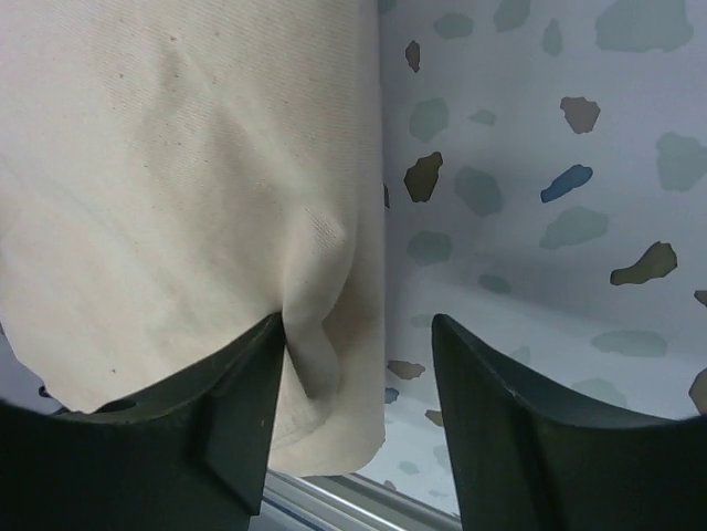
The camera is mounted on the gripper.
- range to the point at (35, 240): 21.8 centimetres
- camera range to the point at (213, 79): 12.1 centimetres
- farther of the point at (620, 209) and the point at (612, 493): the point at (620, 209)
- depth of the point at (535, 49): 11.4 centimetres
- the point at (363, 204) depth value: 13.1 centimetres
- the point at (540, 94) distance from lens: 11.9 centimetres
